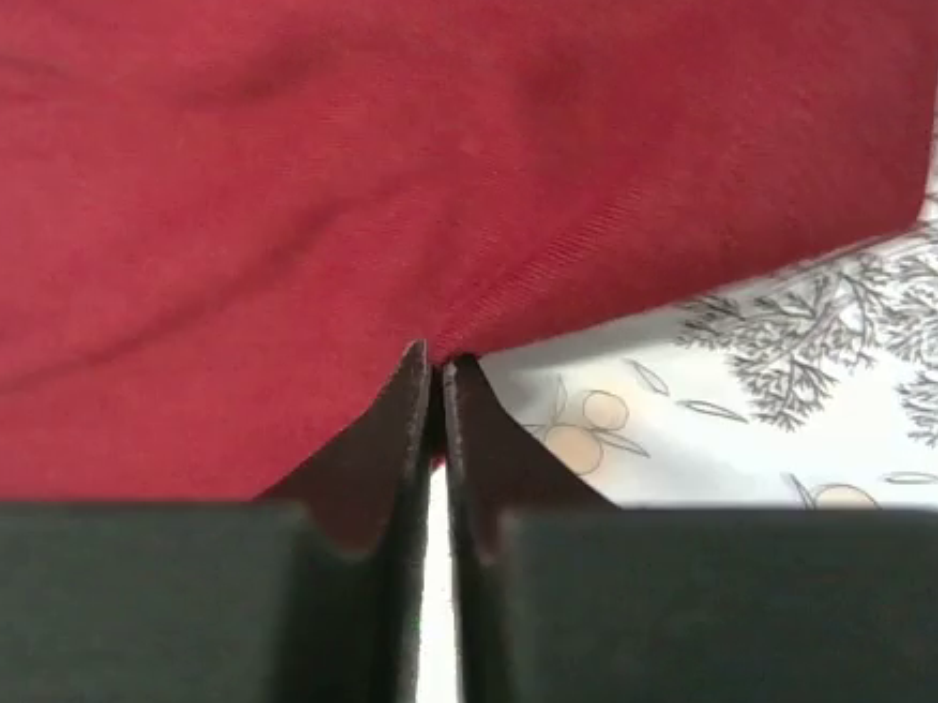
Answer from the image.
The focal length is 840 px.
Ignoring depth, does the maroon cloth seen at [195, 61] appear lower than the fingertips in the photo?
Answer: no
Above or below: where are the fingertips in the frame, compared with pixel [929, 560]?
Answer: above
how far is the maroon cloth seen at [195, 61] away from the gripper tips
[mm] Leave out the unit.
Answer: 75
